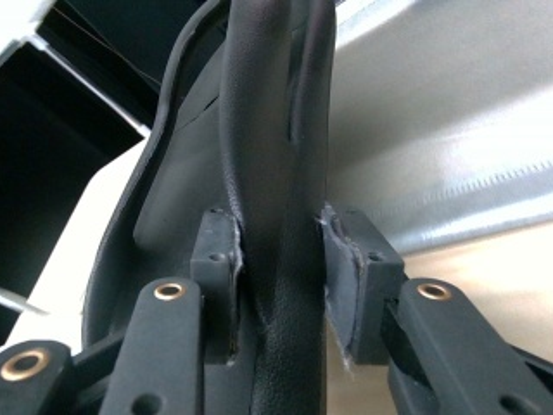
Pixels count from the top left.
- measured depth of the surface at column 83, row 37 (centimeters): 138
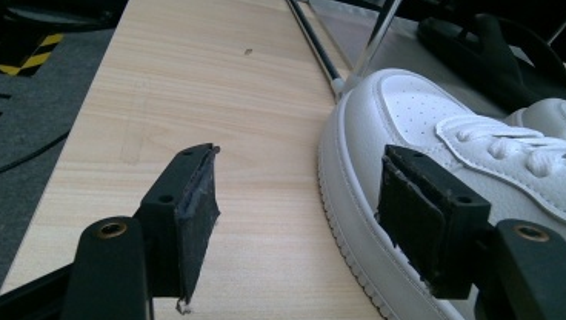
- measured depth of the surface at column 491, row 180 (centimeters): 13
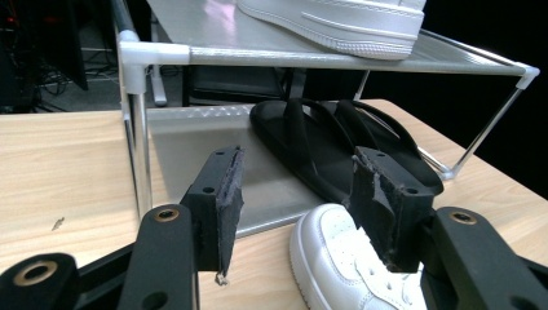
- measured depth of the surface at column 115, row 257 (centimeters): 6
